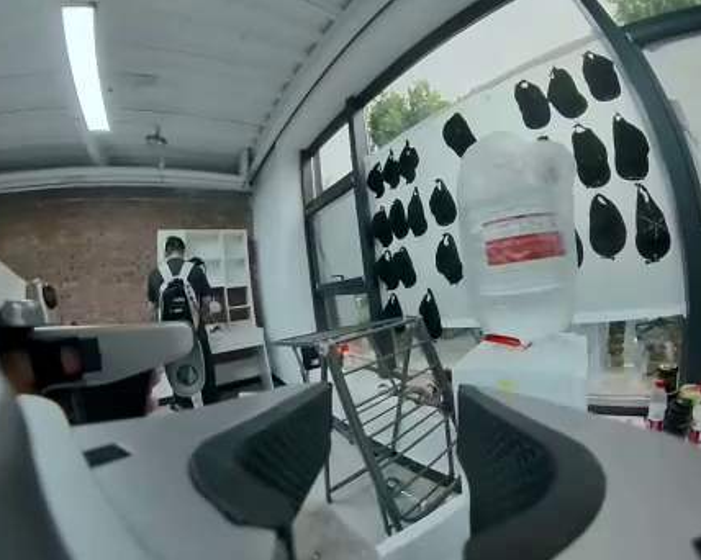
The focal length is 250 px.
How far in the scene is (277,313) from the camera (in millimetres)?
2674

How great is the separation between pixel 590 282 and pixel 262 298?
317.5 centimetres

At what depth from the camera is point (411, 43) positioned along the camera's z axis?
1187mm

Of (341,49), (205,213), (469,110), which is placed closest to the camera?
(469,110)

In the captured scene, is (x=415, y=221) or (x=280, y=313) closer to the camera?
(x=415, y=221)

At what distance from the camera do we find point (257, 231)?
10.176ft

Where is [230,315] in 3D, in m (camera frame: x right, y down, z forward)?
(-1.413, 0.412, 2.844)

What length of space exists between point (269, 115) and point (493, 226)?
2.676 meters

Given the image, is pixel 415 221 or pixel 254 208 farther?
pixel 254 208

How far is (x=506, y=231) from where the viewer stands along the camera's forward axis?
43.7 centimetres

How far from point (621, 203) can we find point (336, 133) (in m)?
2.253

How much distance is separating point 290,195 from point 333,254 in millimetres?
820

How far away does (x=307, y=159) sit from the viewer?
2540 mm

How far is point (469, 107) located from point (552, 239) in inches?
41.05

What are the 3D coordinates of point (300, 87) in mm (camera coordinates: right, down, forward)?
(-464, -1535, 1707)

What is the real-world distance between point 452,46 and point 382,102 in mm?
658

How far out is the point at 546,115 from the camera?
2.350ft

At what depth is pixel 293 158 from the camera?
2494 mm

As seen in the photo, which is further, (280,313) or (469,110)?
(280,313)

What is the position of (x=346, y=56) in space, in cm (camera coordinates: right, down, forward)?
(-9.8, -154.9, 137.4)

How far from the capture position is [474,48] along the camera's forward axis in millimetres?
935

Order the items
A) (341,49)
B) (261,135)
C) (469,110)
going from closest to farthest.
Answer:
(469,110), (341,49), (261,135)

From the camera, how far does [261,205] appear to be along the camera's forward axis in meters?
2.957
